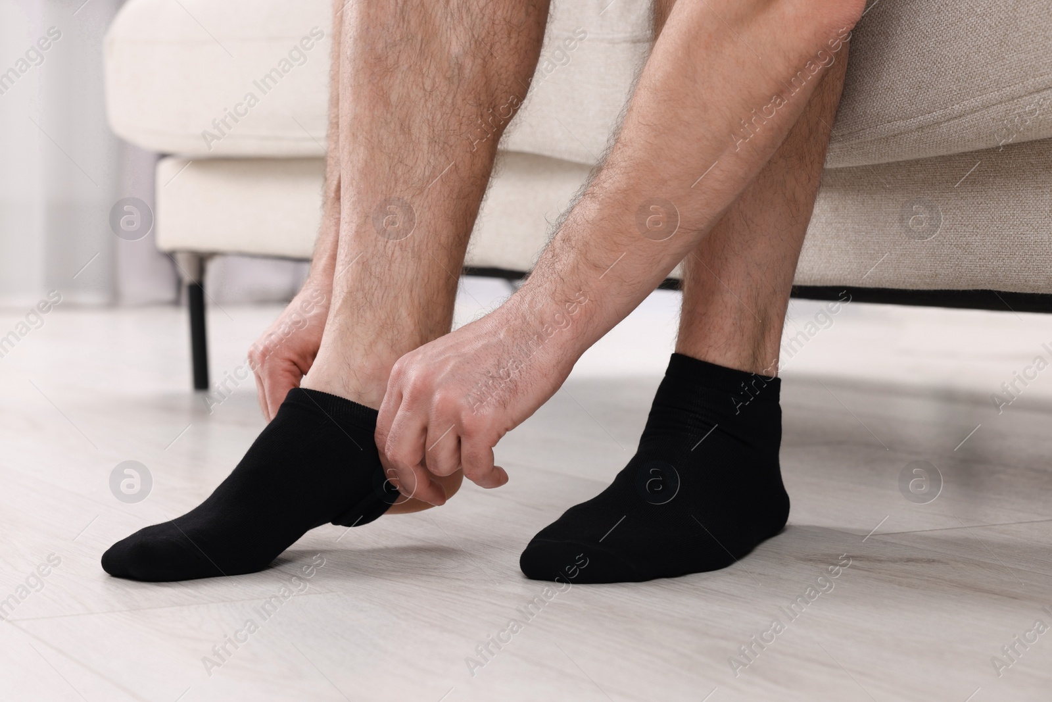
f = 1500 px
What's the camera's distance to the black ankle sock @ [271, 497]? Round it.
The camera depth at the black ankle sock @ [271, 497] is 100cm.
